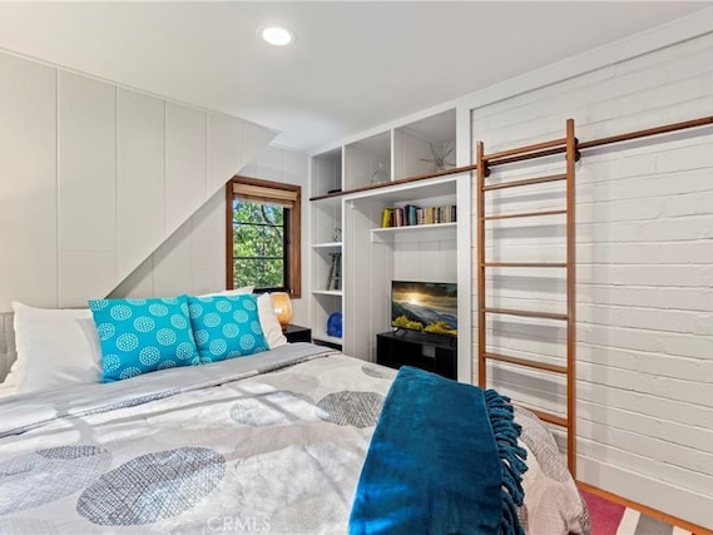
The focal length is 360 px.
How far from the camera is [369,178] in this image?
3.75 m

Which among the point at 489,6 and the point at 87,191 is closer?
the point at 489,6

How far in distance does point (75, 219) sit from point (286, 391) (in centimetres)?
167

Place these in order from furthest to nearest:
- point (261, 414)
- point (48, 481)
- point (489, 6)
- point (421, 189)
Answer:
point (421, 189)
point (489, 6)
point (261, 414)
point (48, 481)

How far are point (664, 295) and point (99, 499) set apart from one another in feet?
7.98

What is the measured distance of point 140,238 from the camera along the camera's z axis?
2388 mm

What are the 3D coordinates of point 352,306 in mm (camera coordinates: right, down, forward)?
(-32, 375, 3518)

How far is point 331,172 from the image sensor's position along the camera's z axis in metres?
4.07

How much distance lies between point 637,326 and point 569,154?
3.30 feet

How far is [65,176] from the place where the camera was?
2125mm

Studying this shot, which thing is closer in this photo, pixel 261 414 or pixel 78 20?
pixel 261 414

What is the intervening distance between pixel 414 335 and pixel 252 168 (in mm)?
2150

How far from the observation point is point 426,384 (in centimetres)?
142

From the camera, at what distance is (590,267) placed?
2087mm

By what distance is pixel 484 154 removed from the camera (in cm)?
254

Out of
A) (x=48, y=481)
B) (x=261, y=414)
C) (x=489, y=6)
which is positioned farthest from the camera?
(x=489, y=6)

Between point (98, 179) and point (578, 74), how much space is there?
2.91m

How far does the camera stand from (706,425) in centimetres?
172

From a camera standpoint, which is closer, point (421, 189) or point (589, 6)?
point (589, 6)

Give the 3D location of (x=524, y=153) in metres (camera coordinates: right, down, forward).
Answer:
(1.06, -0.72, 2.27)

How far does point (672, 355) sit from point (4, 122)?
3.67 meters

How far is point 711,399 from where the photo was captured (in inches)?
67.5

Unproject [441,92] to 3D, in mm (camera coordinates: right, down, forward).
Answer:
(599, -1227, 2538)
